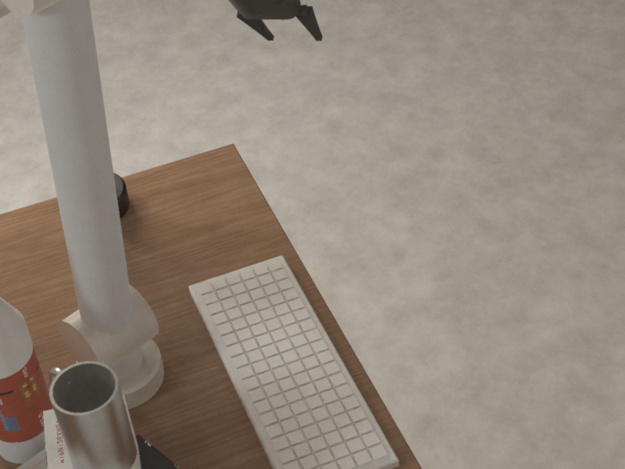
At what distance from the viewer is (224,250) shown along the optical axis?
1625 mm

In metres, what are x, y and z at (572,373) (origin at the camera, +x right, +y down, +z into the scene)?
(0.475, 0.253, 2.223)

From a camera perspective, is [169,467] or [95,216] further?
[169,467]

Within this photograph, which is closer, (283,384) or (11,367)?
(11,367)

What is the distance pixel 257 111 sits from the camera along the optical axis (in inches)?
111.59

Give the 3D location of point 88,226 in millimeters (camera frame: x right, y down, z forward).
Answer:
(-227, -8, 1233)

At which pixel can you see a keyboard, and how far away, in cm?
(289, 372), 144.9 cm

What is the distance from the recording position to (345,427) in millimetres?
1386

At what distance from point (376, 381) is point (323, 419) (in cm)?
85.0

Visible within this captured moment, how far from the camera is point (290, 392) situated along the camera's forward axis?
1423mm

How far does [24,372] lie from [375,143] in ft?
5.020

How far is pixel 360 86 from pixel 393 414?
97.2cm

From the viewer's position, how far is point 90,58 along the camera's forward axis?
108.7cm

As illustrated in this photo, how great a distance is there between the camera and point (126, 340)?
1.384 metres

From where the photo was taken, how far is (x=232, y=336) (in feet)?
4.894

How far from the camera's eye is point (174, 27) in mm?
3103

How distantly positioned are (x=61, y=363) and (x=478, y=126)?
147.9 centimetres

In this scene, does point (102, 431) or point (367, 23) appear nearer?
point (102, 431)
